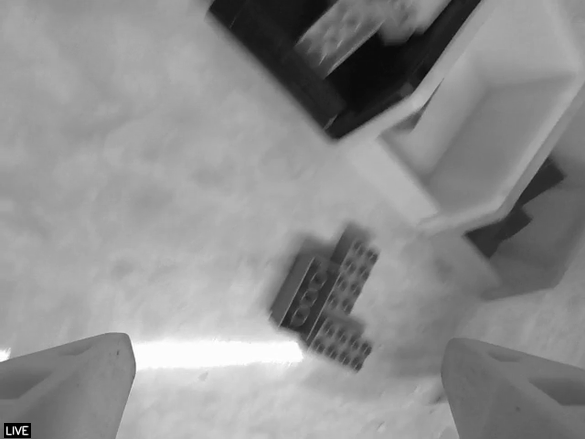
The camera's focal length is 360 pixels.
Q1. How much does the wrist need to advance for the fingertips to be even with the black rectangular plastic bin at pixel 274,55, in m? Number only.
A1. 0.176

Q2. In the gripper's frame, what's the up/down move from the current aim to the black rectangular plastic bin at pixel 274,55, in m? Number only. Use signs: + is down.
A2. -0.068

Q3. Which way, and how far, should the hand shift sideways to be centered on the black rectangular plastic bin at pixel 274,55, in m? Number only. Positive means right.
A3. -0.009

